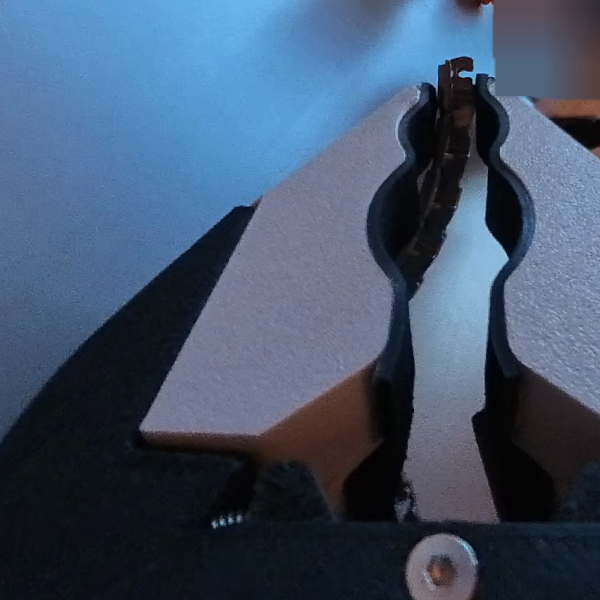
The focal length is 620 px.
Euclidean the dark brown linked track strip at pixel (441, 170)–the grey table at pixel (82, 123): 0.09 meters.
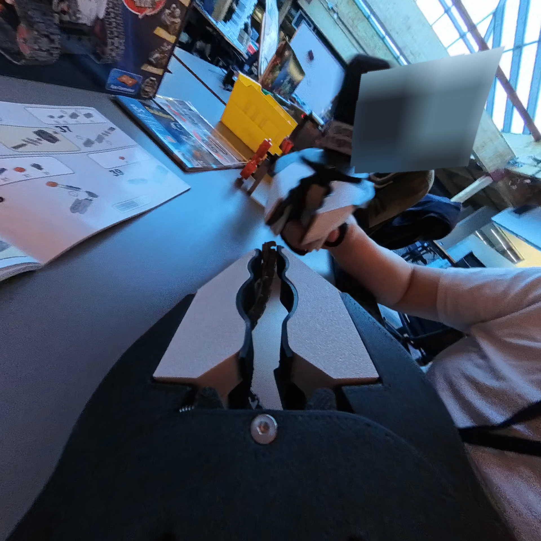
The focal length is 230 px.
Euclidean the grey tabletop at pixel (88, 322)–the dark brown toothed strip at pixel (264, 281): 0.10 meters.
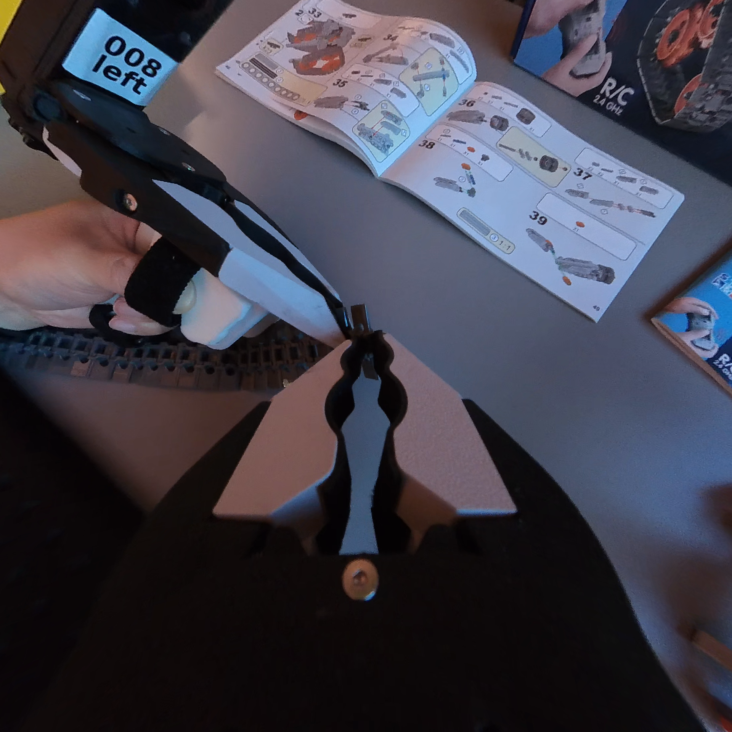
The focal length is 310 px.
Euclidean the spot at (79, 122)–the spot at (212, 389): 0.14 meters.
